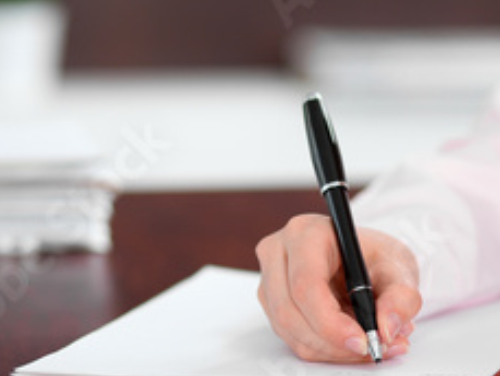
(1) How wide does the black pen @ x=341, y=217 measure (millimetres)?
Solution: I'd estimate 9 millimetres.
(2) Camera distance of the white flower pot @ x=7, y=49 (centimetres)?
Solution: It's 221.2 centimetres away.
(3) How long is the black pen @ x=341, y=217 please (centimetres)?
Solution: Around 12.7 centimetres, longest side.
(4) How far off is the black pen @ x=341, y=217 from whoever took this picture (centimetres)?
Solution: Looks like 100.6 centimetres.
